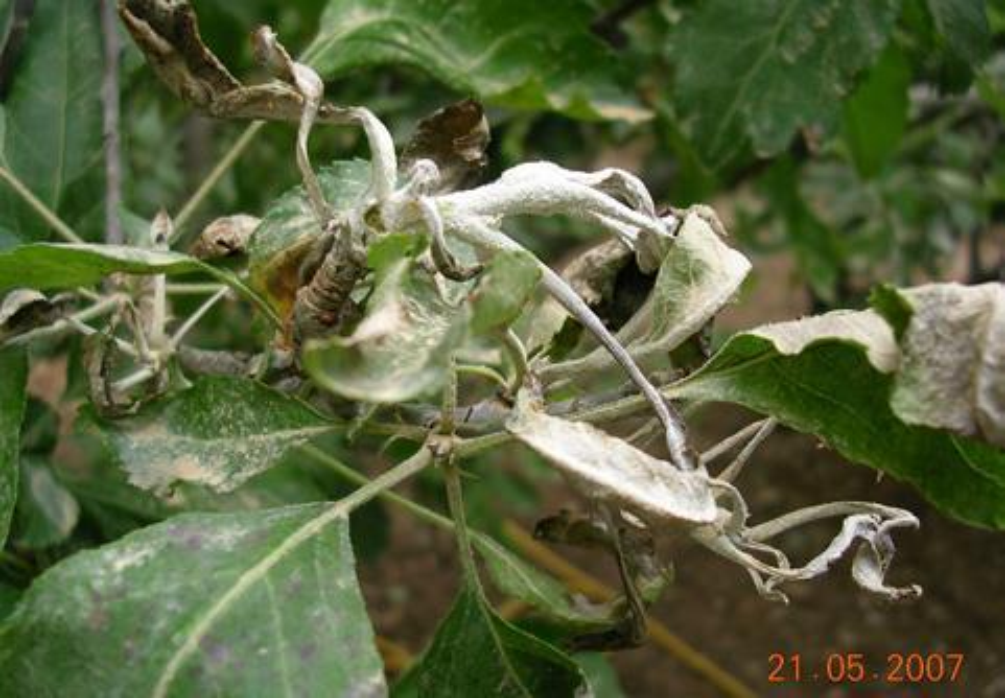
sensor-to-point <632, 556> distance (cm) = 46
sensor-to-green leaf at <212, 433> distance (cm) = 46
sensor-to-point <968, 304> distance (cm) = 40
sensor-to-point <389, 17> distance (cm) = 55
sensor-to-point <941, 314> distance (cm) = 40
